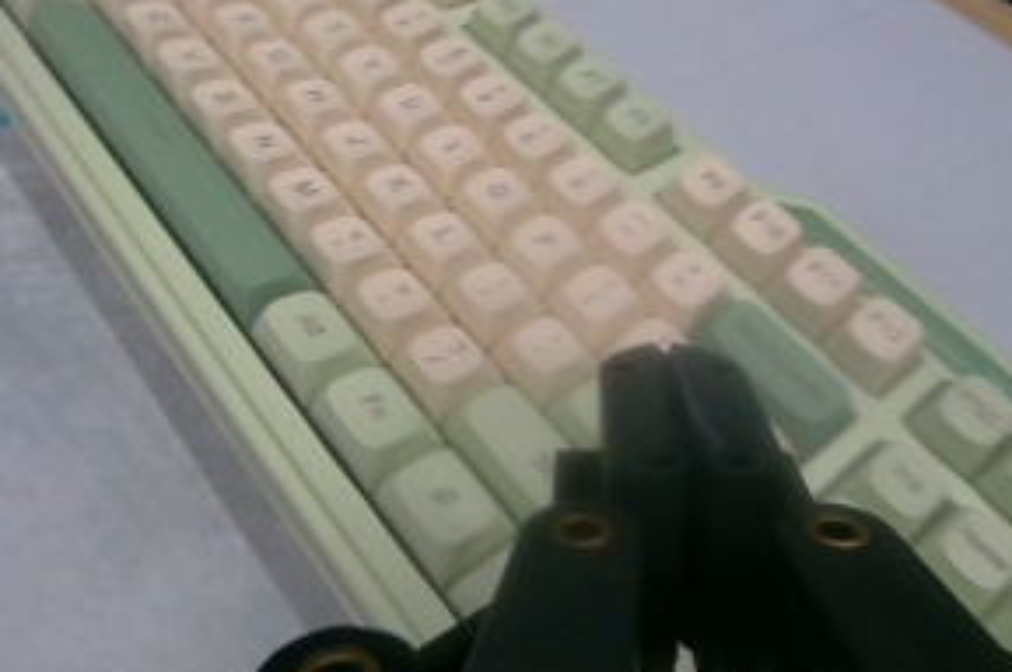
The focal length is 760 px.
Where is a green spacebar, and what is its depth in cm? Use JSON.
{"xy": [232, 246], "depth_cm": 16.3}
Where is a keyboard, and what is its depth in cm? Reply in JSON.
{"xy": [404, 211], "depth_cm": 17.7}
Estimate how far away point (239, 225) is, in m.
0.17
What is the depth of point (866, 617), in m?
0.06
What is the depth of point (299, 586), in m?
0.15
